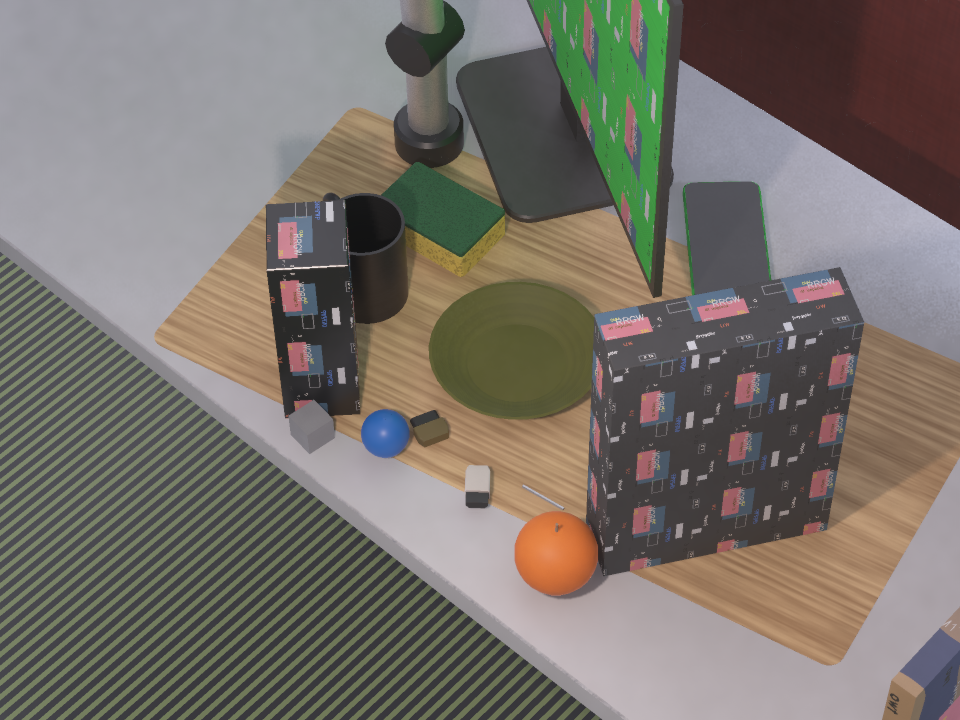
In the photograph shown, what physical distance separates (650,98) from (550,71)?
16.76 inches

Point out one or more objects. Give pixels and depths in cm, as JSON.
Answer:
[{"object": "plug", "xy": [429, 428], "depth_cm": 211.8}, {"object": "box", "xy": [719, 418], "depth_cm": 189.1}]

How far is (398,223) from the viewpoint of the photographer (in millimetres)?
2178

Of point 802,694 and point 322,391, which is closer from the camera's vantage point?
point 802,694

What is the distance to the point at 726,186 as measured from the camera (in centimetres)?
229.8

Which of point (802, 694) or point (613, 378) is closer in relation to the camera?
point (613, 378)

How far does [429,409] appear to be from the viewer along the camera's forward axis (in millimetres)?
2145

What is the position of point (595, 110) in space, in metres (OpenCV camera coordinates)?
(0.105, -0.228, 2.183)

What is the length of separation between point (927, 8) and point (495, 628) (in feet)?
2.499

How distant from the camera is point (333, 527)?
2.809m

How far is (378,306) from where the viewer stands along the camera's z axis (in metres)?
2.191

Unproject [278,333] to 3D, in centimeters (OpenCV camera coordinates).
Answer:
(-17.2, -2.3, 204.5)

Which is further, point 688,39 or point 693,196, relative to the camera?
point 688,39

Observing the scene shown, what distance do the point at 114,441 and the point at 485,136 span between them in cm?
77.7

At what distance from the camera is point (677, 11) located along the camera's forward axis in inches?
73.14

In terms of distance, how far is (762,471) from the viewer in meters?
1.964

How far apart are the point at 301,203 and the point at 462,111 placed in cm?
39.2

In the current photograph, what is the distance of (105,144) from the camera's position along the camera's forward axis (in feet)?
7.721
